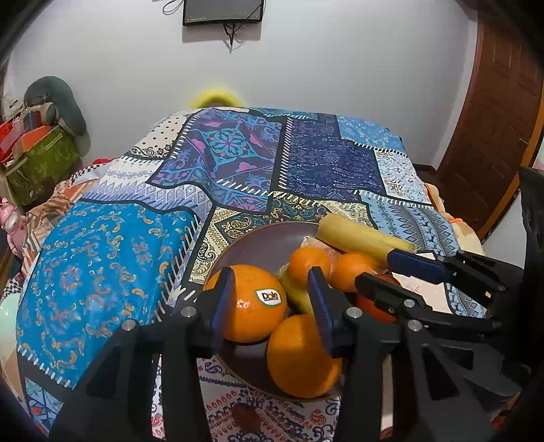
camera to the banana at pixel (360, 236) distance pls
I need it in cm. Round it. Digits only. 19
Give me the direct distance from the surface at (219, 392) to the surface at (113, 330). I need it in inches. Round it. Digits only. 4
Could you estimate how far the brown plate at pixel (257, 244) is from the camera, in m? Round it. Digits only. 0.23
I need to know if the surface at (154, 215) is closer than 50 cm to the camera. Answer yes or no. Yes
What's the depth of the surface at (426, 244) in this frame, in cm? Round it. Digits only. 26
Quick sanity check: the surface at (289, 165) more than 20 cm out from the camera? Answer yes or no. Yes
